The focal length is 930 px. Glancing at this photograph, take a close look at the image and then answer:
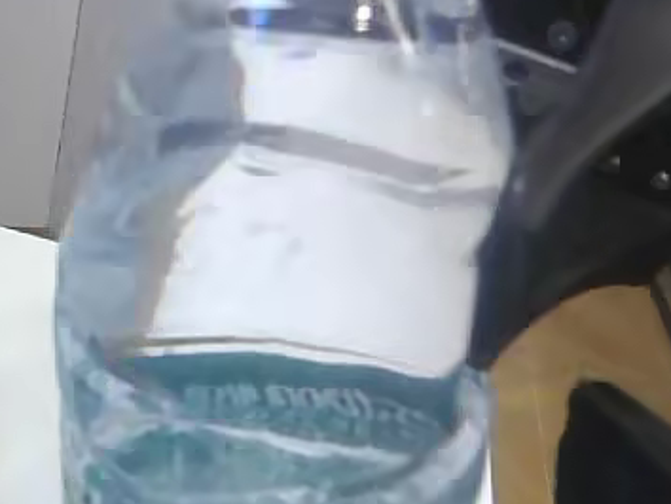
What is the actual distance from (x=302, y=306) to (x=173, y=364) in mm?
16

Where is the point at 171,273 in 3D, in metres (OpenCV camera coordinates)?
(-0.018, 0.002, 0.102)

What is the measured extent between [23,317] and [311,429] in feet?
2.01

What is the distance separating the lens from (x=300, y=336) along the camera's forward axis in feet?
0.34

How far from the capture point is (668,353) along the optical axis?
9.232ft

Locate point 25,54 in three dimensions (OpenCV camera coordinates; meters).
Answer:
(-0.711, -0.455, 2.078)

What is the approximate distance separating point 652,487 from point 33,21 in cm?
214.9

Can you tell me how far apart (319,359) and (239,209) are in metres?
0.02

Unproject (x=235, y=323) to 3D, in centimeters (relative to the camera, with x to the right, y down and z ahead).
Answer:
(-1.1, 0.8, 10.3)

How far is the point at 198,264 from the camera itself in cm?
10.2

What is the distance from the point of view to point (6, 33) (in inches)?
80.07

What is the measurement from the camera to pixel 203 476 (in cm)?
10.5

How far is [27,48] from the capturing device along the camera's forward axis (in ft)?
6.80

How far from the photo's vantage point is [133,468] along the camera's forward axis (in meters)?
0.11

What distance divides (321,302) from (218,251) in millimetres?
13

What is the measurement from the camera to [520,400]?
2348 millimetres

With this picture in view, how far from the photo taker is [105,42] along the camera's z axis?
2148 millimetres

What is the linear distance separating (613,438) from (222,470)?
0.04 meters
